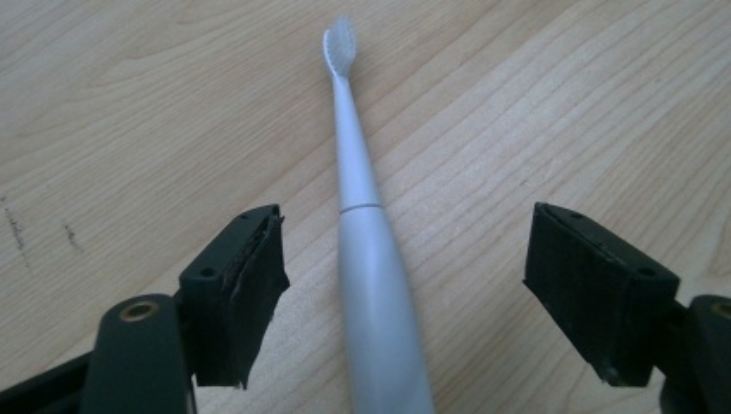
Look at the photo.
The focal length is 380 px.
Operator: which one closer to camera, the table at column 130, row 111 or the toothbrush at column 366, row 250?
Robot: The toothbrush.
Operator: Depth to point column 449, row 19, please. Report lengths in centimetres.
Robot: 16.8 centimeters.
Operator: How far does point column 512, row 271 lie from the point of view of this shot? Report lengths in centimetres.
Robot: 13.6 centimeters.
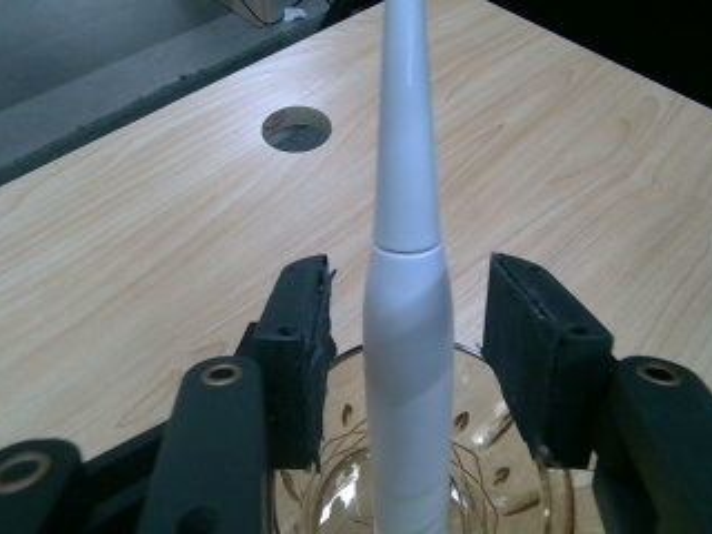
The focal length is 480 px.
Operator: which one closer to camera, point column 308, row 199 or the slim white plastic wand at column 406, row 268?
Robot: The slim white plastic wand at column 406, row 268.
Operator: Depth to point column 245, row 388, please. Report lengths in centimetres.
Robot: 6.6 centimeters.
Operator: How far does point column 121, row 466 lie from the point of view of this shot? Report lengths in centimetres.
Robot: 6.3 centimeters.
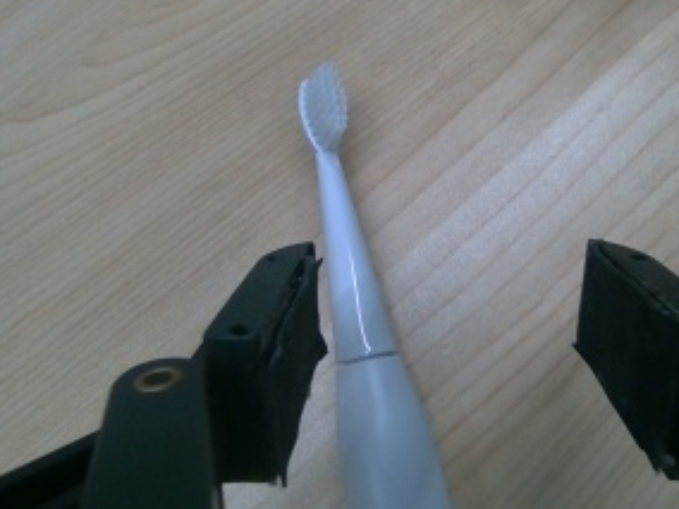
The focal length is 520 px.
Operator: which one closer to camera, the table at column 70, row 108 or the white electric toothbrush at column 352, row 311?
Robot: The white electric toothbrush.
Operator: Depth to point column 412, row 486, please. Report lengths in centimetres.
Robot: 11.4 centimeters.
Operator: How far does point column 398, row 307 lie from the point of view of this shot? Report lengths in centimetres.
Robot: 14.4 centimeters.
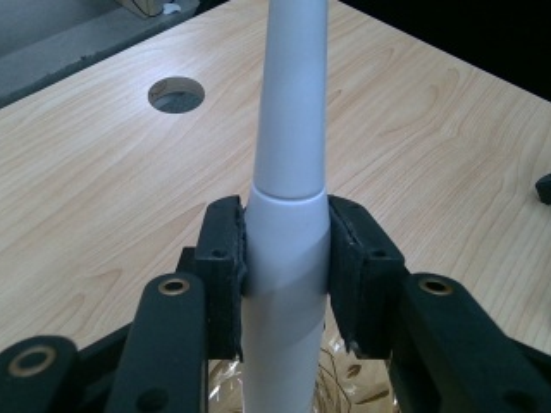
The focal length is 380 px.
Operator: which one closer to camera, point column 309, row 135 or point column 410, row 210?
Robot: Point column 309, row 135.
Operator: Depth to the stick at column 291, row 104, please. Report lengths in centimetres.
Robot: 8.2 centimeters.
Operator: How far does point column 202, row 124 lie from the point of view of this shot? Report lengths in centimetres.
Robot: 30.4 centimeters.
